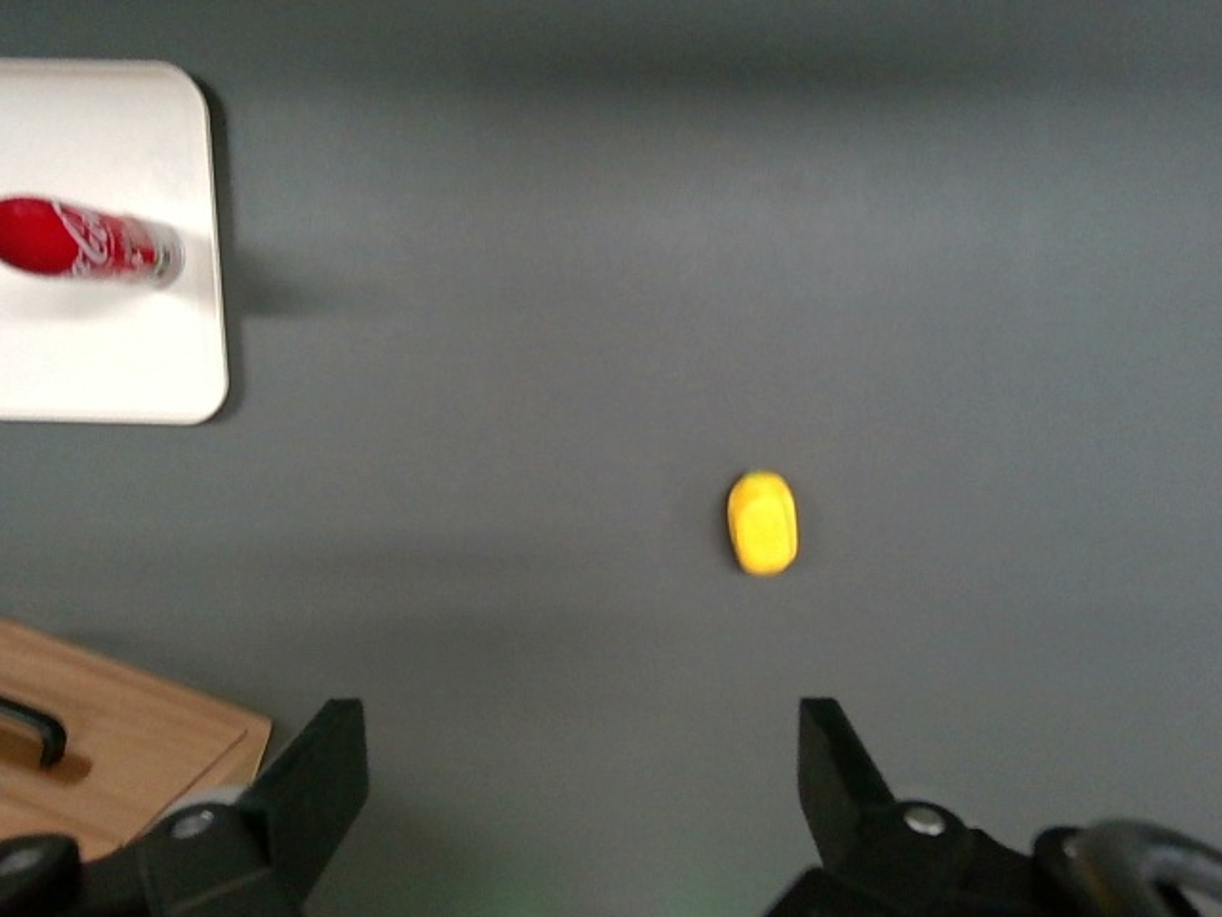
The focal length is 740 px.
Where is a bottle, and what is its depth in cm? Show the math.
Location: (86, 237)
Endpoints: (85, 278), (93, 208)
Size in pixels = sqrt((93 - 85)^2 + (278 - 208)^2) = 70 px
Real size ≈ 4.7 cm
Depth = focal length * real size / size in pixels = 740 * 4.7 / 70 = 49.7 cm
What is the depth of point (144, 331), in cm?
57.4
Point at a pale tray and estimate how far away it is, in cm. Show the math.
Location: (115, 365)
Endpoints: (113, 62), (113, 421)
Size in pixels = 421 - 62 = 359 px
Real size ≈ 27.0 cm
Depth = focal length * real size / size in pixels = 740 * 27.0 / 359 = 55.7 cm
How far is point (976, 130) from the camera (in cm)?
54.2
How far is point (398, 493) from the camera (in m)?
0.60
